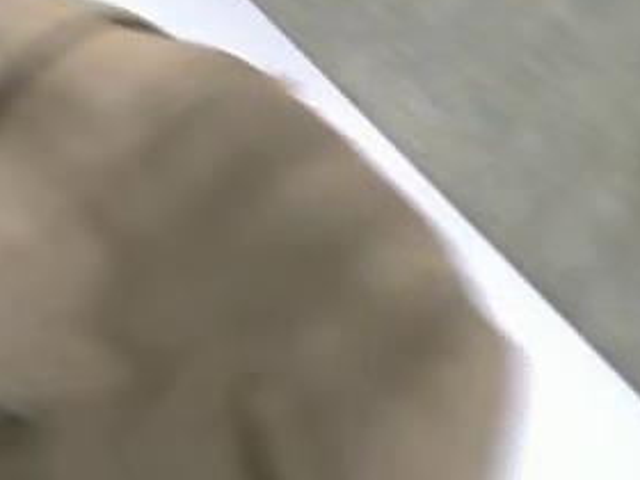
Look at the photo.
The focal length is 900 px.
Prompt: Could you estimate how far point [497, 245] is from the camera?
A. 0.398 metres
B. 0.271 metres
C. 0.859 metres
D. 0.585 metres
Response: D. 0.585 metres

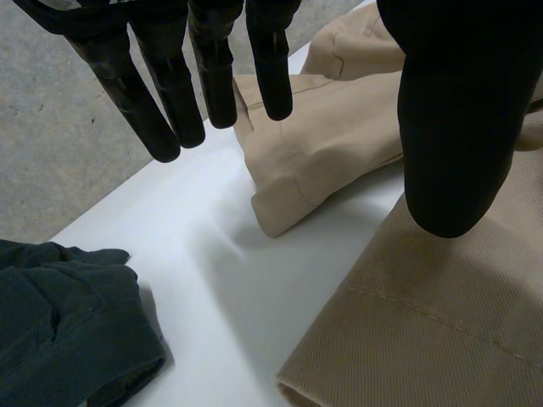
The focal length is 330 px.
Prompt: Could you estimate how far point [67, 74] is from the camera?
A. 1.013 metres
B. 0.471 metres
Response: B. 0.471 metres

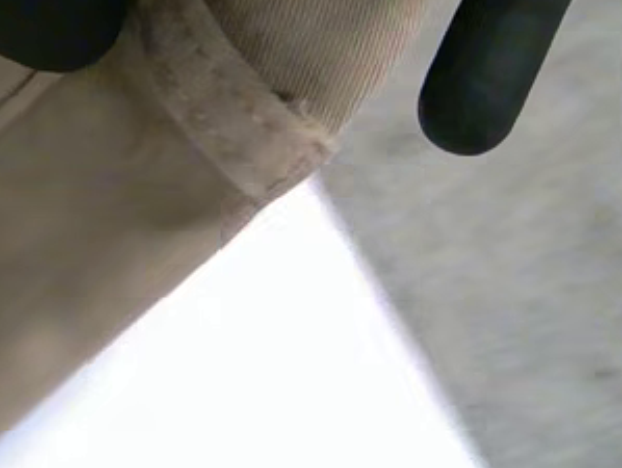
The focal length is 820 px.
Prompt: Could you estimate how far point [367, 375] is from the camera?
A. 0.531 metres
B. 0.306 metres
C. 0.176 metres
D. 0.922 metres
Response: A. 0.531 metres

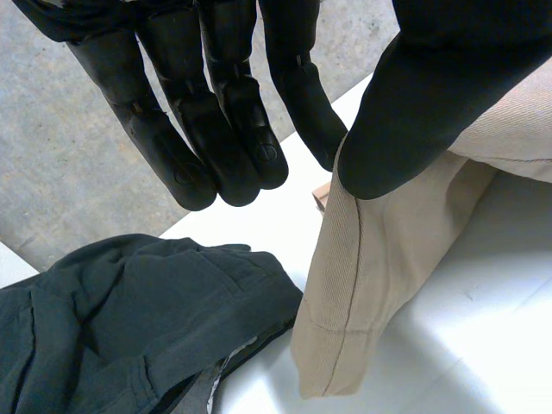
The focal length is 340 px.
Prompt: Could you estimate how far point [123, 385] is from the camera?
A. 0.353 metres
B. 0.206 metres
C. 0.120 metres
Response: B. 0.206 metres

